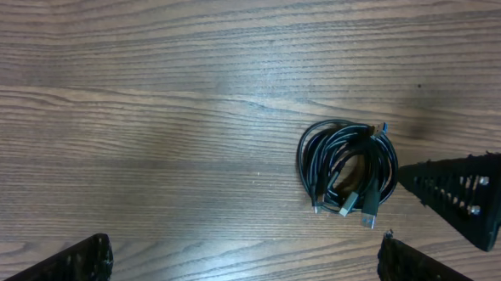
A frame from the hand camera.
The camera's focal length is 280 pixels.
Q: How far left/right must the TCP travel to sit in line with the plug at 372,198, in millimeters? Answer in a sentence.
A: Lining my fingers up with the plug at 372,198 takes a sideways move of 122 millimeters to the right.
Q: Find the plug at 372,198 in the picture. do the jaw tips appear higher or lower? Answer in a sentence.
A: The jaw tips are lower in the picture.
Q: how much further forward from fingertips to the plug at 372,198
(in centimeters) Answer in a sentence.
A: Only counting the approach direction, the plug at 372,198 is forward of the fingertip plane by 15.5 centimeters.
